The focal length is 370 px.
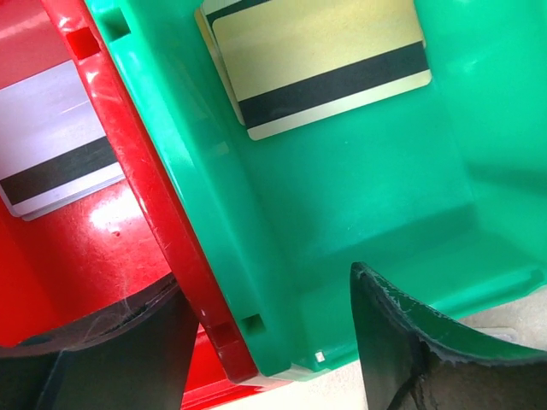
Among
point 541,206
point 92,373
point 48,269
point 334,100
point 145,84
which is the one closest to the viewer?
point 92,373

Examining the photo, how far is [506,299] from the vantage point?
0.140m

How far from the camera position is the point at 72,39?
9.6 centimetres

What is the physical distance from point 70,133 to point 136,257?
0.066 metres

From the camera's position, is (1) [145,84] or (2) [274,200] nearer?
(1) [145,84]

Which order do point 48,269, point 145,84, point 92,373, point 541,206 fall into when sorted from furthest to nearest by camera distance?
point 48,269 → point 541,206 → point 145,84 → point 92,373

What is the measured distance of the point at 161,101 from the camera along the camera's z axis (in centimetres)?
9.6

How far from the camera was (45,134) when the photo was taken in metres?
0.179

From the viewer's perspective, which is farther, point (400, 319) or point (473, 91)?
point (473, 91)

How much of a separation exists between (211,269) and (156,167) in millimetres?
32

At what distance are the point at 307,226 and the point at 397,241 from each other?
46mm

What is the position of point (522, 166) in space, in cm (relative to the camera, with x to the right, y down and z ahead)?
(9.0, -1.4, 12.6)

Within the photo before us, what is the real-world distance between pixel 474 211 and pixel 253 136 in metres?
0.113

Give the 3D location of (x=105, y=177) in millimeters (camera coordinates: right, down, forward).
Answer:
(-80, -13, 180)

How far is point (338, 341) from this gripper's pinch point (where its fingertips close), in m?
0.037

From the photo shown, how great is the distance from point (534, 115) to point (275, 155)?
10.3cm

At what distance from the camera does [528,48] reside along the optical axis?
0.101m

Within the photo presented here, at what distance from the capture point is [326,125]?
0.169m

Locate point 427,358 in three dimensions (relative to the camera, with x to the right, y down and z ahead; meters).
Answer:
(0.028, 0.028, 0.064)

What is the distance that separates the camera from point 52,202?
18.3 centimetres

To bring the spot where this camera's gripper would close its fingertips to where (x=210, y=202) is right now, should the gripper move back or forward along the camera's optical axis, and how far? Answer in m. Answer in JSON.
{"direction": "back", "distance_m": 0.048}

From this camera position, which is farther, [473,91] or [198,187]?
[473,91]

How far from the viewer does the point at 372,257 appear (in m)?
0.181

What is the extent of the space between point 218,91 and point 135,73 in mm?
67

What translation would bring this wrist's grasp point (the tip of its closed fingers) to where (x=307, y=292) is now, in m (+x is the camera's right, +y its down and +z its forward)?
(0.016, 0.017, 0.034)

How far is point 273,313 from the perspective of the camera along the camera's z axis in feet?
0.366

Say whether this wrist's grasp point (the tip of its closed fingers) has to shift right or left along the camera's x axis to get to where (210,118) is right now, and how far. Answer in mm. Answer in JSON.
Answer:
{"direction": "left", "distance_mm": 24}
